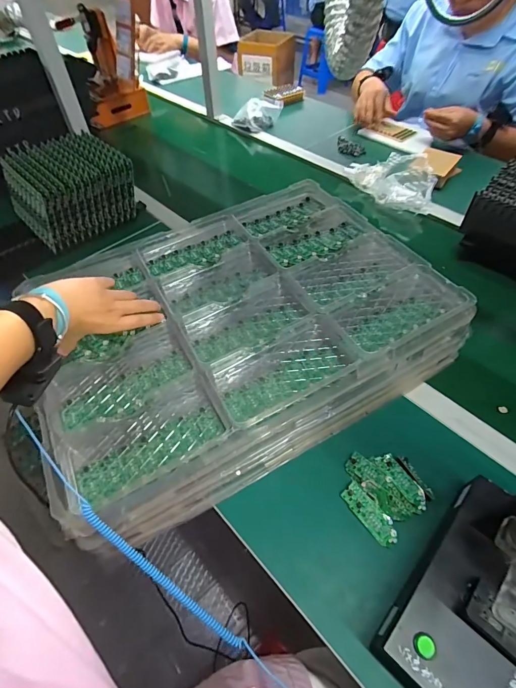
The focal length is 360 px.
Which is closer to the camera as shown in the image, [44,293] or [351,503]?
[44,293]

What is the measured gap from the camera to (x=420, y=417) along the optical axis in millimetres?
502

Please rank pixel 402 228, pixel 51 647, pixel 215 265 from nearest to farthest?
pixel 51 647, pixel 215 265, pixel 402 228

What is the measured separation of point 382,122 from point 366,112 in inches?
2.72

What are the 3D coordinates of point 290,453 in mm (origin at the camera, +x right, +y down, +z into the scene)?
(42, 142, 467)

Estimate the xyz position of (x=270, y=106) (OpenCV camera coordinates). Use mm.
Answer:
(38, -737, 1117)

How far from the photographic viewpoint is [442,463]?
1.530 feet

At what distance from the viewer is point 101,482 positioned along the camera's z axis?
38.7 centimetres

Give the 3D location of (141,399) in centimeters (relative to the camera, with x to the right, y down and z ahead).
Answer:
(-14.3, 6.9, 44.2)

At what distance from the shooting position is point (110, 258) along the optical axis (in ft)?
1.944

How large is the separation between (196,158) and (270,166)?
0.324 metres

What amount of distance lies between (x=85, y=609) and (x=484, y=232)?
1.147m

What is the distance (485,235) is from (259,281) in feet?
1.577

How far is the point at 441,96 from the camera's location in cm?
105.2

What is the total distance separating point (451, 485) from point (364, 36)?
3.000 ft

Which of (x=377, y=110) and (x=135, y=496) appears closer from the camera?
(x=135, y=496)

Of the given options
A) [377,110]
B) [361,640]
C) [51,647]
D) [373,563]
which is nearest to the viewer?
[51,647]

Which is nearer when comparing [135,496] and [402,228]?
[135,496]

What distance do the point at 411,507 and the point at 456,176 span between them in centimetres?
85.6

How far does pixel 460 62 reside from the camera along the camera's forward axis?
102.2 centimetres

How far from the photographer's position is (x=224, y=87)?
1560mm

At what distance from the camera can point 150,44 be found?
5.189 feet

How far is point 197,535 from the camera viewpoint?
2.862 ft
